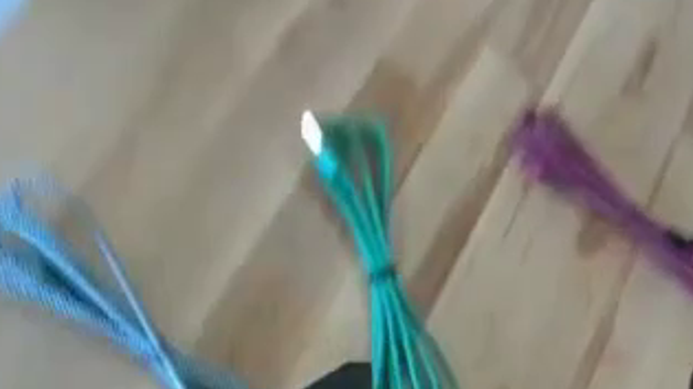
1. Compute the depth of point (251, 150) in camera coordinates.
13.7 in
2. Ranking point (194, 313) and point (350, 89) by distance from the camera, which comes out farther?
point (350, 89)
3. So which is further, point (58, 354) or point (212, 126)?
point (212, 126)
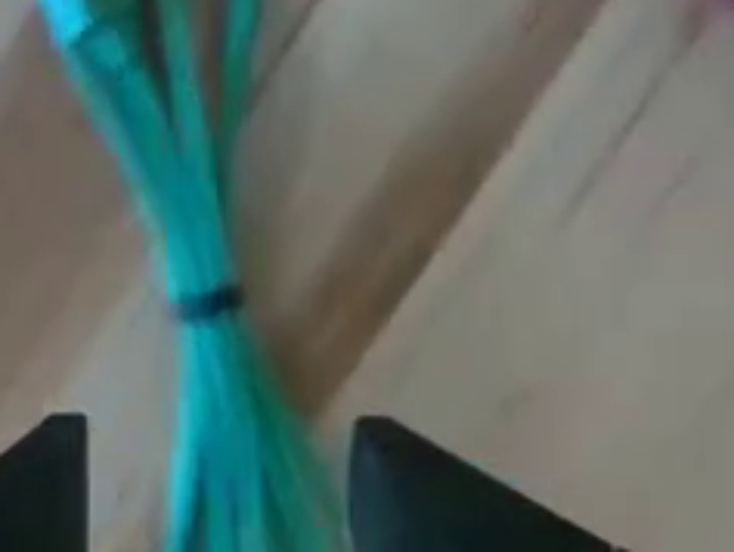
4. Compute the depth of point (249, 274) in camera coordinates.
7.5 in
5. Ranking point (394, 485) and point (212, 531) by distance from the camera, which comes out farther?
point (212, 531)
6. So which is further, point (568, 116) or point (134, 113)?
point (568, 116)
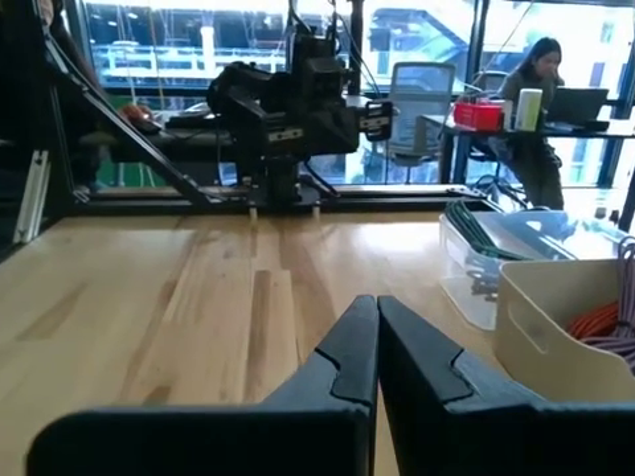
7. Compute the depth of the person at (541, 86) in camera coordinates.
97.0 in
8. Ranking the laptop at (578, 102) and point (42, 396) by distance from the camera, which comes out farther?
the laptop at (578, 102)
9. So which is further, point (537, 134) or point (218, 450)?
point (537, 134)
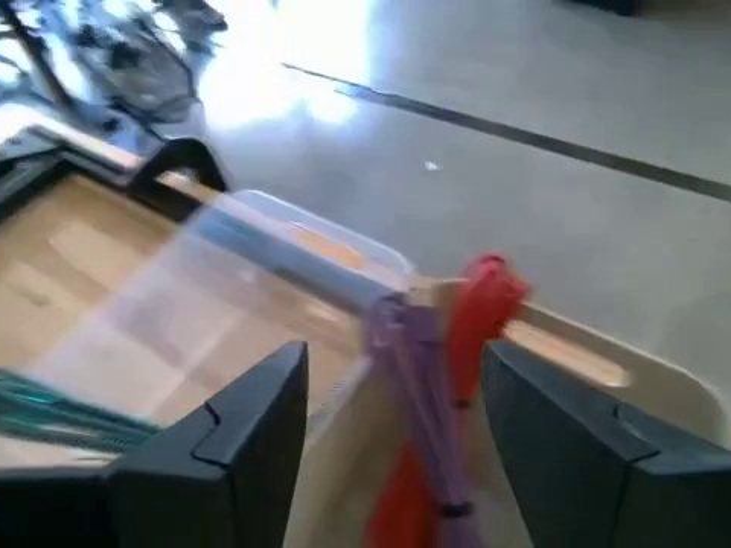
10. Compute the depth of point (640, 381) in camera coordinates.
8.6 in
11. Ranking point (195, 513) and point (357, 350) by distance from the camera, which comes out farther?
point (357, 350)
12. So which is further, point (372, 87) or point (565, 506)?
point (372, 87)
